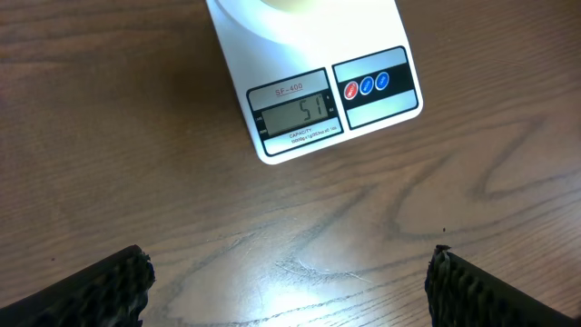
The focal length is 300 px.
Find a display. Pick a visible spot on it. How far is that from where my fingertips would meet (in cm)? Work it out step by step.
Where the fingertips would meet: at (289, 268), depth ≈ 9.5 cm
Display: at (303, 112), depth ≈ 23.9 cm
Ahead = object depth - fingertip depth = 23.9 - 9.5 = 14.4 cm
Right of the fingertips ≈ 1.0 cm
Down from the fingertips ≈ -7.5 cm
Straight-line distance = √(ahead² + right² + down²) = √(14.4² + 1.0² + (-7.5)²) = 16.3 cm
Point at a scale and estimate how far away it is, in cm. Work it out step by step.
Location: (318, 54)
Opposite edges: (234, 84), (403, 29)
Apparent size = √((403 - 234)² + (84 - 29)²) = 178 px
Real size ≈ 15.1 cm
Depth = focal length · real size / apparent size = 300 · 15.1 / 178 = 25.4 cm
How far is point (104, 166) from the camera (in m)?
0.23
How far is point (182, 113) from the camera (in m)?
0.24
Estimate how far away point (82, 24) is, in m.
0.23
